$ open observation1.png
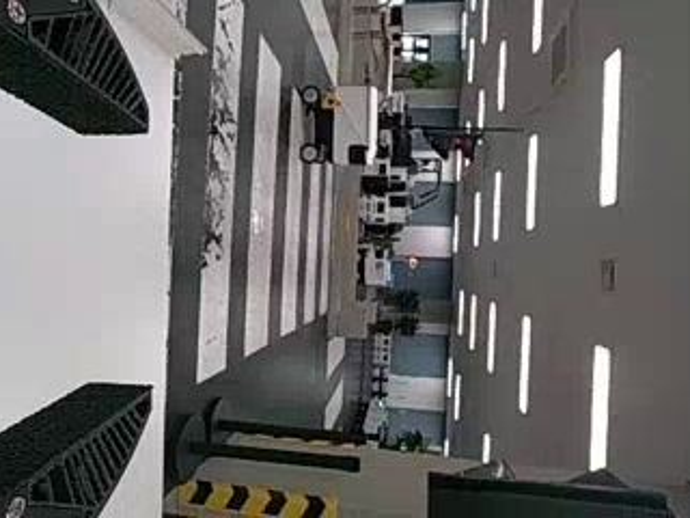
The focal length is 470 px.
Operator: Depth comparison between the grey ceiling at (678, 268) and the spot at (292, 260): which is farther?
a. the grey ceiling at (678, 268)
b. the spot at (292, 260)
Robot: b
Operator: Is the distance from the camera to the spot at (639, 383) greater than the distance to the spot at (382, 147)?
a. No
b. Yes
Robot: a
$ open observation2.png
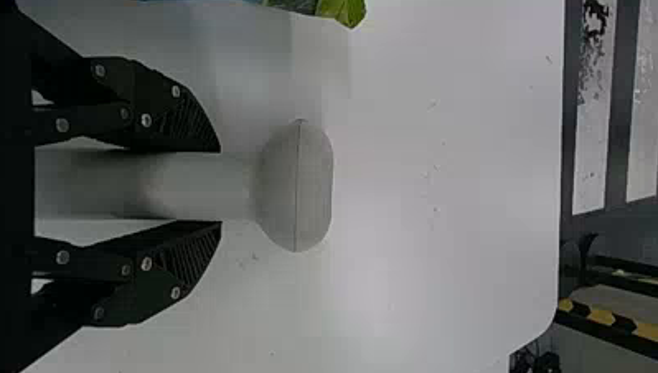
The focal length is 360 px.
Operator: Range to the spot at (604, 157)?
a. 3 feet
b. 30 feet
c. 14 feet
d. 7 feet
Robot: d
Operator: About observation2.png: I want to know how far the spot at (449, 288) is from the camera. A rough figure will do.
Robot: 1 foot
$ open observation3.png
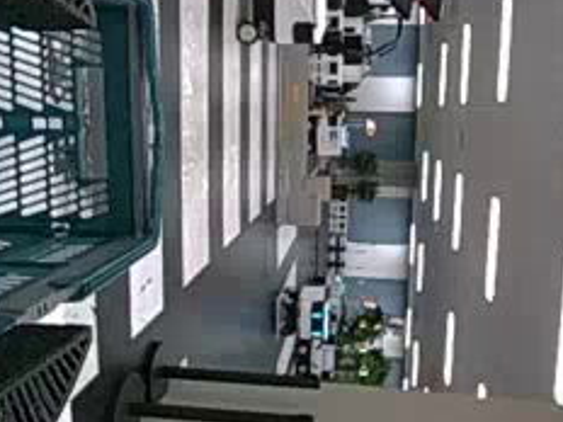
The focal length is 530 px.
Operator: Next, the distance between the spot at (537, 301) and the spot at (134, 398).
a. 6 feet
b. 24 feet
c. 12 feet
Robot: c
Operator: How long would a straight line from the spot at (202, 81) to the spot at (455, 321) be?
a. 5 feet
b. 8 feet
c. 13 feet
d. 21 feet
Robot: d
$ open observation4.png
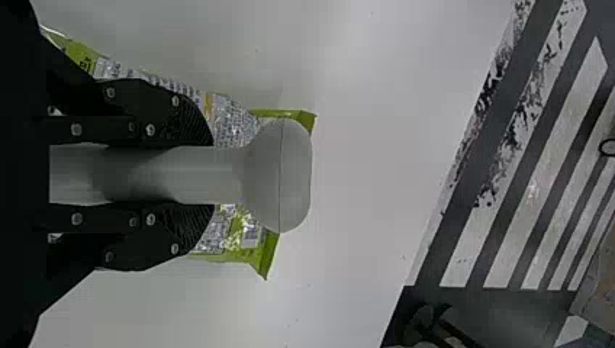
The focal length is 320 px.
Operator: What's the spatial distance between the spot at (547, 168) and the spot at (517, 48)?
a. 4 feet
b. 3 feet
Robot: a
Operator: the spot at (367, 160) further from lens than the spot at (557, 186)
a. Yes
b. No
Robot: b
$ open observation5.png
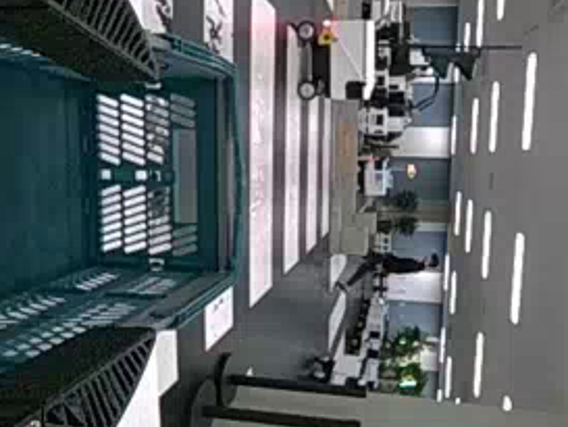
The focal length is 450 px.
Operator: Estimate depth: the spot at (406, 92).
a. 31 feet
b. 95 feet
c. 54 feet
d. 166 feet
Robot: a
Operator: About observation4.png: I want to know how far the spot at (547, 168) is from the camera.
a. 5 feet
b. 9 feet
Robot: b
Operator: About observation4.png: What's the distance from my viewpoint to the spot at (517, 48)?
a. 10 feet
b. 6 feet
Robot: b
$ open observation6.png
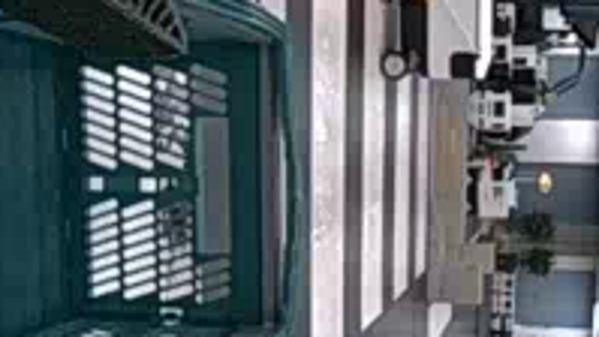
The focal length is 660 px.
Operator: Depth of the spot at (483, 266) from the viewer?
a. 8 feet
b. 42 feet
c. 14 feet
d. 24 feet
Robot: d
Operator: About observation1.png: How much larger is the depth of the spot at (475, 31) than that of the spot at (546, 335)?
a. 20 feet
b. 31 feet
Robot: a
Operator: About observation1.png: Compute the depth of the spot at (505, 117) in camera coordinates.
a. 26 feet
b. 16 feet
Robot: a
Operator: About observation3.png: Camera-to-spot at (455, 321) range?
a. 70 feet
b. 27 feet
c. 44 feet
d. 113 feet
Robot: b
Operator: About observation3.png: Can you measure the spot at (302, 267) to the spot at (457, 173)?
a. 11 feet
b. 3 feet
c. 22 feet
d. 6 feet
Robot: a
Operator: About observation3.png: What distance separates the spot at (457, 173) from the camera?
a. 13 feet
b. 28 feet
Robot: b
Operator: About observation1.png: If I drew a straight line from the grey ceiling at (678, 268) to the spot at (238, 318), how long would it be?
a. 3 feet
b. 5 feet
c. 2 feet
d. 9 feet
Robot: d
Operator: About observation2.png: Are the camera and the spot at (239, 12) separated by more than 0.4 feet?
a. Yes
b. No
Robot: a
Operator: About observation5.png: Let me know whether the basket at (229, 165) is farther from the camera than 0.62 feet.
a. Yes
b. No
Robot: a
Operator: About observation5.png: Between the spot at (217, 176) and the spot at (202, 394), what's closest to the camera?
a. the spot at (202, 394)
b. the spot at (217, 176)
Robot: b
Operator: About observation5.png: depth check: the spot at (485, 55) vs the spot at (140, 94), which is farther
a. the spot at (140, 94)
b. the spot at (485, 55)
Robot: b
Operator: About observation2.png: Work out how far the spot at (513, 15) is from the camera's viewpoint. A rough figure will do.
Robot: 1 foot
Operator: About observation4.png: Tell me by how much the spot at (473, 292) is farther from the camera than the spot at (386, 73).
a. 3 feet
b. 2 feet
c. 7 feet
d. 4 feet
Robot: c
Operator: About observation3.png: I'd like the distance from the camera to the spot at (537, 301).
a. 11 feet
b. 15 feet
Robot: b
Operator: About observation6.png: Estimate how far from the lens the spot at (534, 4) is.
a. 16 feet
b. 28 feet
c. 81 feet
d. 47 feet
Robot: b
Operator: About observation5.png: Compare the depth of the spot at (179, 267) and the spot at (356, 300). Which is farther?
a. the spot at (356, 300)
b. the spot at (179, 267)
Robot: a
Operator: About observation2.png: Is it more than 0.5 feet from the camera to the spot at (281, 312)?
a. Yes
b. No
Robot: a
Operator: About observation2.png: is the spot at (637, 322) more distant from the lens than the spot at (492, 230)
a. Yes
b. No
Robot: a
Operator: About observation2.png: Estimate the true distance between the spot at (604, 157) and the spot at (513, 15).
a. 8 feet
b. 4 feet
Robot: a
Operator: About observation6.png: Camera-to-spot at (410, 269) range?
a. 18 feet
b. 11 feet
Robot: a
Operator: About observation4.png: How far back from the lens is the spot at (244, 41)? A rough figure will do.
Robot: 1 foot
